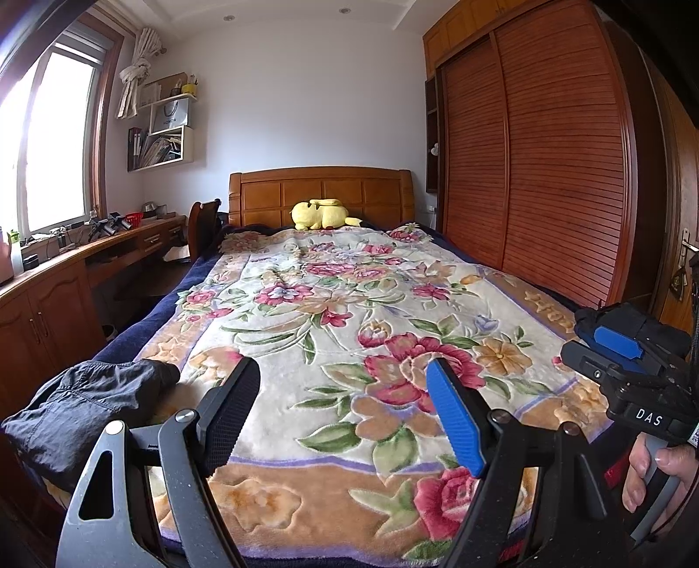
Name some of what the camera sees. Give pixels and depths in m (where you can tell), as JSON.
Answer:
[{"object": "wardrobe", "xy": [546, 165], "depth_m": 0.772}, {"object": "dark garment", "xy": [83, 406]}, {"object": "floral blanket", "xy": [349, 306], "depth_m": 0.823}, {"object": "yellow plush", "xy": [321, 214], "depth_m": 1.727}]

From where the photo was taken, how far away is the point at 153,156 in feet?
4.956

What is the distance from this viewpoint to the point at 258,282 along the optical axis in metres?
1.027

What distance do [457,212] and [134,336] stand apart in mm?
1787

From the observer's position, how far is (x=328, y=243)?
1.593 meters

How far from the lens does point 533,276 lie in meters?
0.959

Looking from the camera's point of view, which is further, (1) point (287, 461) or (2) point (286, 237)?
(2) point (286, 237)

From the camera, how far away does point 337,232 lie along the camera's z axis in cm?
170.6

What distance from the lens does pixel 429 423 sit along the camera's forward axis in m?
0.395

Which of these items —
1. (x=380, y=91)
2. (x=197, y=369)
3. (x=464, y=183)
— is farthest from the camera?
(x=380, y=91)

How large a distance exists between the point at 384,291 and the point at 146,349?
0.763 m

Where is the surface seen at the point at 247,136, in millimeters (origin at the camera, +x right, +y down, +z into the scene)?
(-731, -1225, 1761)

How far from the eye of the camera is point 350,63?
164.3cm

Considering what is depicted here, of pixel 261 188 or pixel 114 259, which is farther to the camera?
pixel 261 188

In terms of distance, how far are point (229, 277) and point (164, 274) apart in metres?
0.610

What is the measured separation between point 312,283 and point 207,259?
0.683 metres

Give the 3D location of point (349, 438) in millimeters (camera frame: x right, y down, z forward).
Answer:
(13, 224, 375)

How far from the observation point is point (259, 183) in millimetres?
1845
